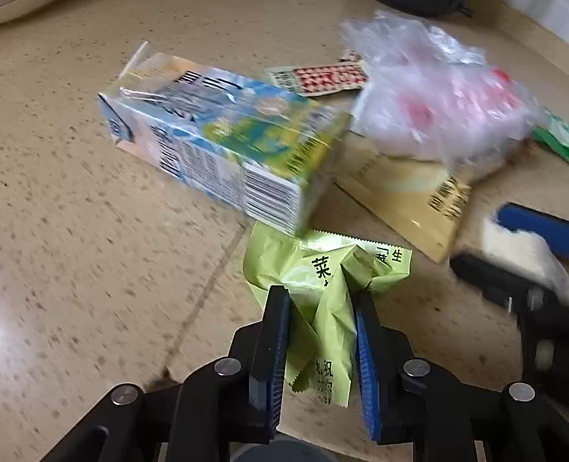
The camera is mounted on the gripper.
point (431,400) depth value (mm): 62
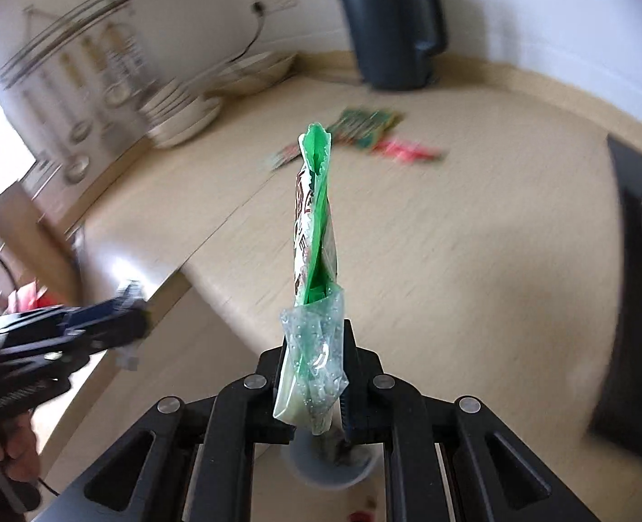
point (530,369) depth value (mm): 142
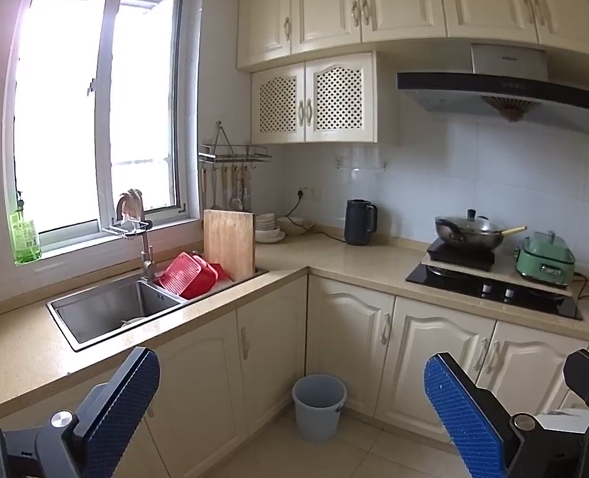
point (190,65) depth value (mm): 1393
